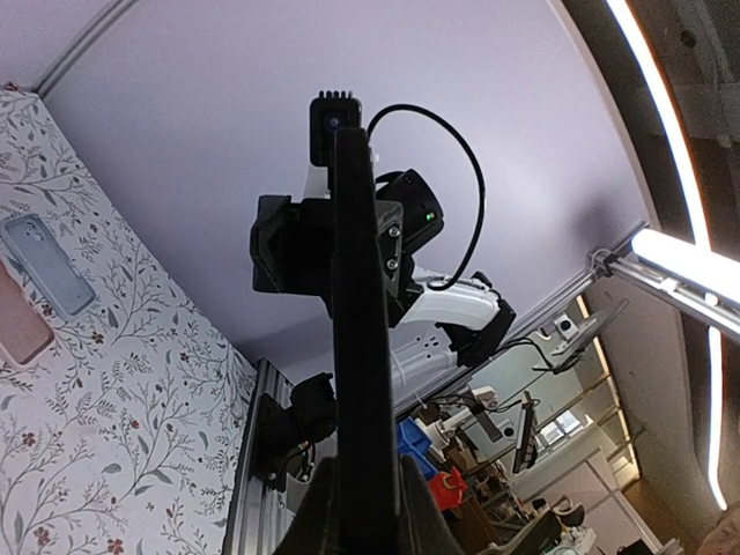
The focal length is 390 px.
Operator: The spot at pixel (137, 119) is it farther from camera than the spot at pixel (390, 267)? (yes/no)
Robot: Yes.
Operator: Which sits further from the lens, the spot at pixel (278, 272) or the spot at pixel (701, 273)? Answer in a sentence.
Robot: I'd go with the spot at pixel (701, 273).
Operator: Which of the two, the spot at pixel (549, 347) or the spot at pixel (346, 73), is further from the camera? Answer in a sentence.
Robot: It would be the spot at pixel (549, 347).
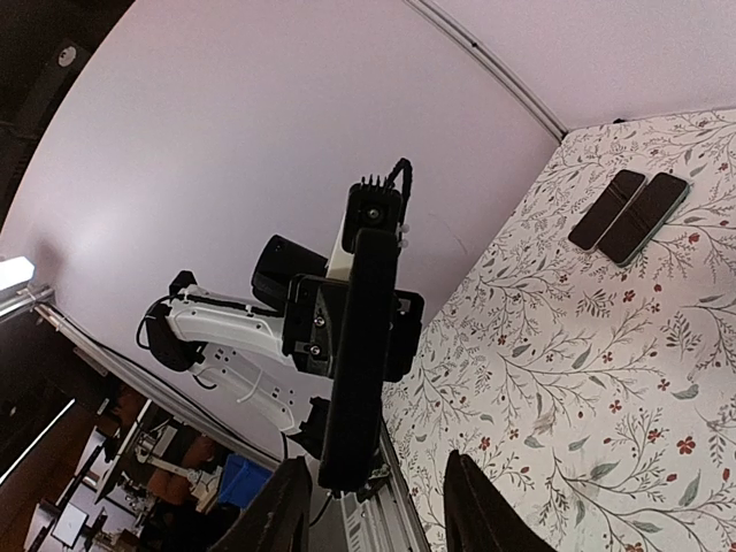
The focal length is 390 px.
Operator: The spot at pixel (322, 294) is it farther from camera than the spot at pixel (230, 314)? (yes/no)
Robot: No.
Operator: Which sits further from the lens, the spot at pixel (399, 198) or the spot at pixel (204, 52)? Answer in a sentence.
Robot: I'd go with the spot at pixel (204, 52).
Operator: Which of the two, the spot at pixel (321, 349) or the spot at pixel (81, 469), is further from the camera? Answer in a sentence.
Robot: It would be the spot at pixel (81, 469).
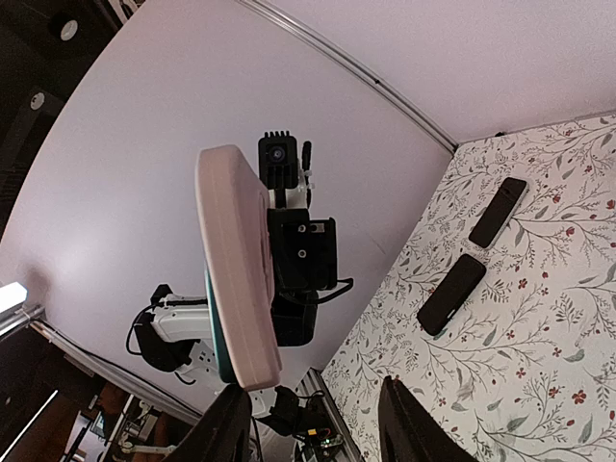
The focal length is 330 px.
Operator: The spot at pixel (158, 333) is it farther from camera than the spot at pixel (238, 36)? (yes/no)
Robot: No.
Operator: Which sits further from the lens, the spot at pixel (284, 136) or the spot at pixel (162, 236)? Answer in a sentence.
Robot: I'd go with the spot at pixel (162, 236).
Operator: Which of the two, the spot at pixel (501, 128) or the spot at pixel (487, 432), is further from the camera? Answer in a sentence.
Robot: It would be the spot at pixel (501, 128).
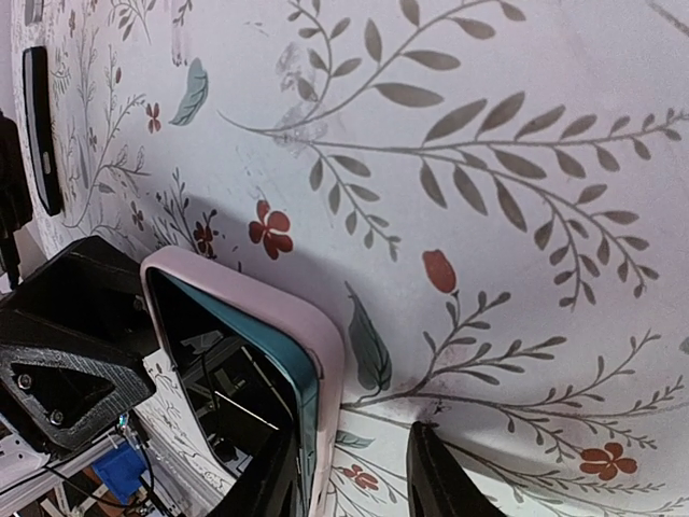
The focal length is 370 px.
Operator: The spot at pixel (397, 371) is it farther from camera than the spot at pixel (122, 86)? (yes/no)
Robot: No.
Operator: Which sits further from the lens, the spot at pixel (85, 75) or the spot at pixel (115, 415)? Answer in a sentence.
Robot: I'd go with the spot at pixel (85, 75).
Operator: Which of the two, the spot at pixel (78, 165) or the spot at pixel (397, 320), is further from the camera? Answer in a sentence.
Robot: It would be the spot at pixel (78, 165).
